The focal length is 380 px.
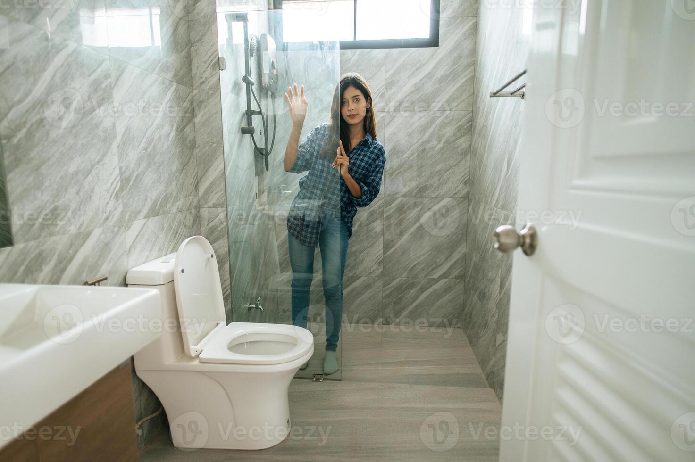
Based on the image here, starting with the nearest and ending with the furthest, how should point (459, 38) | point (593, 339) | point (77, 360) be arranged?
point (593, 339) < point (77, 360) < point (459, 38)

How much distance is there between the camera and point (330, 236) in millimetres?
2102

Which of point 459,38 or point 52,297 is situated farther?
point 459,38

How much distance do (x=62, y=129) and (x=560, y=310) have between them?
146cm

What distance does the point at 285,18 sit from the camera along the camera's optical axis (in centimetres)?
188

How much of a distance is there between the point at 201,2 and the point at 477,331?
2396 millimetres

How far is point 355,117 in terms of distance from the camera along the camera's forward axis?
2.12 meters

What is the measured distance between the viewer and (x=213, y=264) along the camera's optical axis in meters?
1.81

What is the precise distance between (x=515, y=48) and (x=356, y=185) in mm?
996

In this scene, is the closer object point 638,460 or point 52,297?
point 638,460

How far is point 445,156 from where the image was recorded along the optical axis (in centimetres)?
265

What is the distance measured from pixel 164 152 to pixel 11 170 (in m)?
0.77

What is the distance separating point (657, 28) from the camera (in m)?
0.46

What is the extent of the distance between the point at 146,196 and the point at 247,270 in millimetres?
678

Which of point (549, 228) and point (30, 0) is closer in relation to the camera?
point (549, 228)

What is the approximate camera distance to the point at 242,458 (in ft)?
5.13

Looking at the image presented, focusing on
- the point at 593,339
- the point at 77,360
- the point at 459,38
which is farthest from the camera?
the point at 459,38

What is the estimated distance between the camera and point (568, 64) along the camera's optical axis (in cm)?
62

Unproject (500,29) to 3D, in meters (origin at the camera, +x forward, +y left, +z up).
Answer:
(1.99, -0.79, 1.04)

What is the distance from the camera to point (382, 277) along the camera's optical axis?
281cm

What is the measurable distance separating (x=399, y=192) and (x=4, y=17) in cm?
214

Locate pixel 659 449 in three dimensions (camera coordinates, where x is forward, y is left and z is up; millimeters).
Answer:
(452, -368, -257)

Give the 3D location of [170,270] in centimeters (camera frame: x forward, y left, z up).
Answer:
(155, 72, -16)
